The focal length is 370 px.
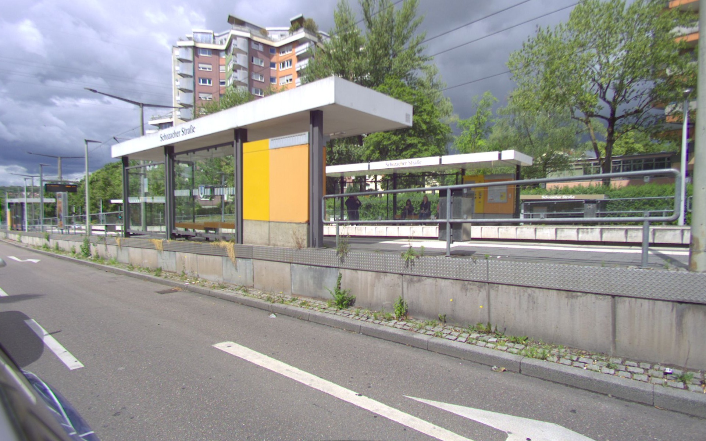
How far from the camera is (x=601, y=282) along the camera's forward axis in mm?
3542

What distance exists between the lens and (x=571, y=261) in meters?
3.89

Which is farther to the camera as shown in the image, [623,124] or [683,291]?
[623,124]

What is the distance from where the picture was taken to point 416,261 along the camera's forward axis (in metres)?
4.88

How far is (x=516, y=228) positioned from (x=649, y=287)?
31.5 ft

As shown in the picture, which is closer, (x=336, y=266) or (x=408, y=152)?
(x=336, y=266)

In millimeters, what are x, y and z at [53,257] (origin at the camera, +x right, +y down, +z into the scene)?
(-13875, 1764, 17295)

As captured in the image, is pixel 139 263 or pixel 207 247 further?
pixel 139 263

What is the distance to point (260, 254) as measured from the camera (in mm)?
7229

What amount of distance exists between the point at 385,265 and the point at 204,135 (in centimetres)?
566

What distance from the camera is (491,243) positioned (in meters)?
6.23

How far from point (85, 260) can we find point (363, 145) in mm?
27741

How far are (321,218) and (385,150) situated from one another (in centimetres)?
3142

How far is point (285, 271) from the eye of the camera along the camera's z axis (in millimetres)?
6747

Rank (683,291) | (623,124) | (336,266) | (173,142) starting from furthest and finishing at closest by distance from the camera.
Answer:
1. (623,124)
2. (173,142)
3. (336,266)
4. (683,291)

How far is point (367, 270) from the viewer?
5438mm

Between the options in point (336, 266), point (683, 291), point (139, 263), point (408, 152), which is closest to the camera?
point (683, 291)

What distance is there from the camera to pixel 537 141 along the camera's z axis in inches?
1347

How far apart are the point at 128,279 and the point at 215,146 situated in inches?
166

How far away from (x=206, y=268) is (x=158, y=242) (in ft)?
8.92

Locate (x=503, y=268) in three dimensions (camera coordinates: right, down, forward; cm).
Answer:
(176, 53, 414)

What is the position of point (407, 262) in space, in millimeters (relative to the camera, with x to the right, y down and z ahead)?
(811, 571, 4972)

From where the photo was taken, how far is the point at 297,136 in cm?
654
